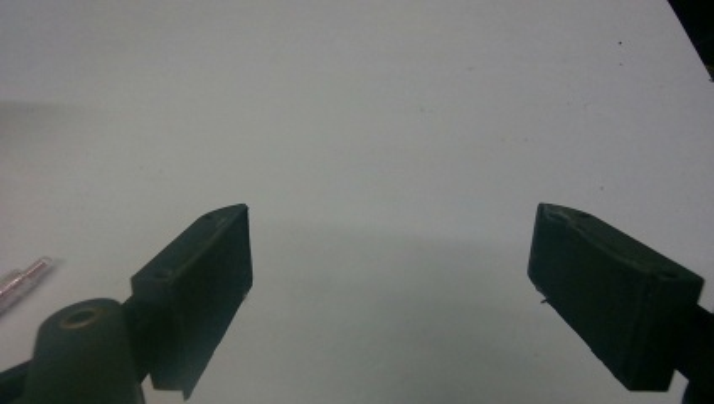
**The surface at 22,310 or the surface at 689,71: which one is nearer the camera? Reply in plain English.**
Weighing the surface at 22,310 against the surface at 689,71 for camera distance, the nearer is the surface at 22,310.

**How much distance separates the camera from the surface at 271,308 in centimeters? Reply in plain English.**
The surface at 271,308 appears at a camera distance of 16.4 cm.

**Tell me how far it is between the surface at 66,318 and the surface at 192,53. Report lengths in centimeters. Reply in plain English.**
The 3D distance between the surface at 66,318 and the surface at 192,53 comes to 29.6 cm.

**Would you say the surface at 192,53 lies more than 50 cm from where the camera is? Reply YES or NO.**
NO

